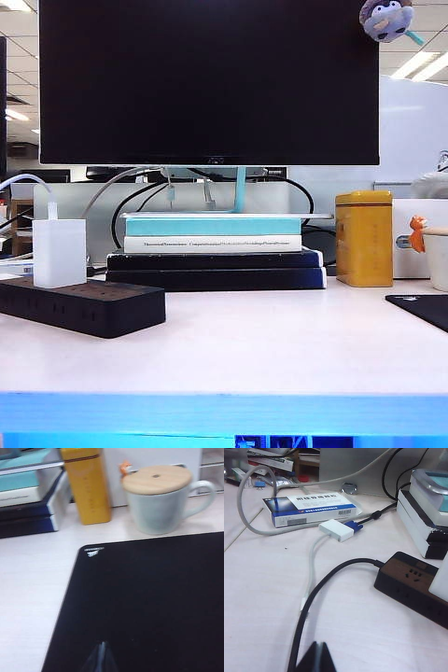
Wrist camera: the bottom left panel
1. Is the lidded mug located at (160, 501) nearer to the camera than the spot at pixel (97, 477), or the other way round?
The lidded mug located at (160, 501)
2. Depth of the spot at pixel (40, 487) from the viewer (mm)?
397 millimeters
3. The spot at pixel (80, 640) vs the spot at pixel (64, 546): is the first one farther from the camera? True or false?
False
